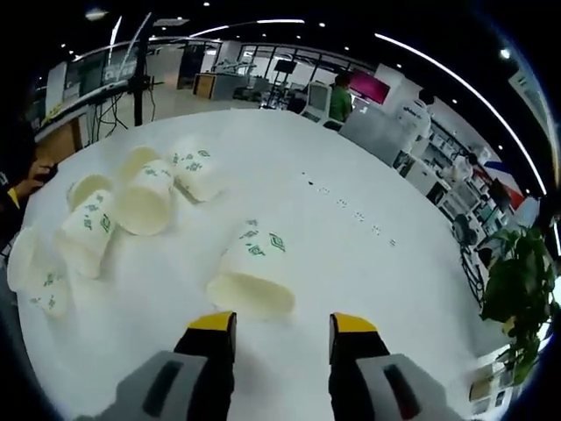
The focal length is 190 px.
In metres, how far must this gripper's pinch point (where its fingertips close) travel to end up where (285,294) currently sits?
0.010

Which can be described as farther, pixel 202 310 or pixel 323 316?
pixel 323 316

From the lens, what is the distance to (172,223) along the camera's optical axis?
0.204 meters

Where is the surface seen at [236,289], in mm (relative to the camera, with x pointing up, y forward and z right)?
(-52, 140, -37)

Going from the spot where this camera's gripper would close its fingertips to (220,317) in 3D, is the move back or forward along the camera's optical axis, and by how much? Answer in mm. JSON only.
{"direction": "back", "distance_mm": 34}

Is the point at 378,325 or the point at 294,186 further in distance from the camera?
the point at 294,186

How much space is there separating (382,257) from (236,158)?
0.337 meters

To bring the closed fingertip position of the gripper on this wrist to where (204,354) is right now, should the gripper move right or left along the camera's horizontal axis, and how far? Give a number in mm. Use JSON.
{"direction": "left", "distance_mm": 45}

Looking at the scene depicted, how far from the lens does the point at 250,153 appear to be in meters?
0.387

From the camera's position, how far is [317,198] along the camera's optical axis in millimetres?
334

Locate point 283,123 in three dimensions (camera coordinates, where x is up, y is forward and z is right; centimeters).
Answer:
(41.5, 66.7, 0.8)

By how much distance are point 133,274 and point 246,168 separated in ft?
0.874

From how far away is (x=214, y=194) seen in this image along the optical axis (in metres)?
0.249

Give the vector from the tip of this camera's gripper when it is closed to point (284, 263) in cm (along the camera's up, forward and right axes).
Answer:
(2.5, 1.6, -0.9)

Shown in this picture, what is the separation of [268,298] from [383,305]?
0.174 meters

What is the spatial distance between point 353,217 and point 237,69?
5.317 meters

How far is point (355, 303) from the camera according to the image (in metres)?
0.202

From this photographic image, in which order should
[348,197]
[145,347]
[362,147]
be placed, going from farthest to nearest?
[362,147], [348,197], [145,347]

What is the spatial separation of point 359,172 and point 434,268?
14.05 inches

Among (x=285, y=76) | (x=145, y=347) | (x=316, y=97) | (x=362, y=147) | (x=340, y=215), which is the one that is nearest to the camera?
(x=145, y=347)

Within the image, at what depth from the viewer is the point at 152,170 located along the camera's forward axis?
0.567 ft

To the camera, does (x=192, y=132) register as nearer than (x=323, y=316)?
No

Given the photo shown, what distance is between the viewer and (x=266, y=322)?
16.1 cm

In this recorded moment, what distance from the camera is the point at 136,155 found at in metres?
0.182

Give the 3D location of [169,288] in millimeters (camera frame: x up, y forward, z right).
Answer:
(-63, 151, -111)

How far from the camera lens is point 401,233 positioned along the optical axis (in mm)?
353

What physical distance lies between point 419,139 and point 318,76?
391.9 cm
